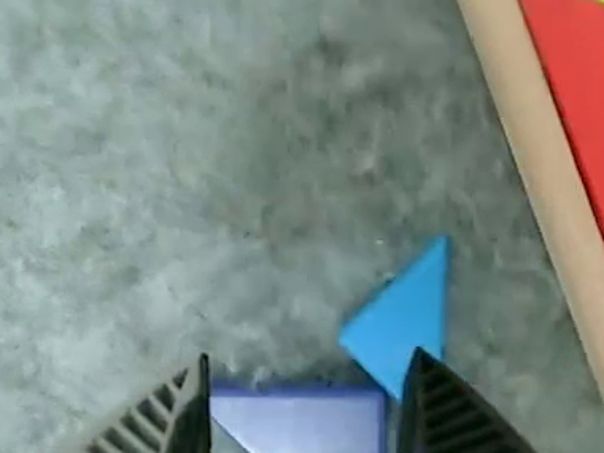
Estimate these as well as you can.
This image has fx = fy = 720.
<question>Estimate depth: the square wooden tray at pixel (549, 159).
A. 8.8 cm
B. 15.5 cm
C. 27.2 cm</question>
<answer>B</answer>
<question>Distance, the square wooden tray at pixel (549, 159) to point (555, 293)?
A. 3.7 cm
B. 0.8 cm
C. 1.8 cm</question>
<answer>A</answer>
<question>Give me the range from the camera to point (555, 293).
A. 17.5 cm
B. 9.2 cm</question>
<answer>A</answer>
<question>distance from point (474, 50) to point (213, 64)?
A. 1.7 cm
B. 6.1 cm
C. 0.9 cm
D. 3.2 cm</question>
<answer>B</answer>
<question>What's the distance to point (92, 342) from the camera position?
A. 9.0 cm
B. 17.6 cm</question>
<answer>B</answer>
<question>Quick one: depth of point (148, 204)?
A. 6.6 cm
B. 10.8 cm
C. 28.1 cm
D. 17.4 cm</question>
<answer>D</answer>
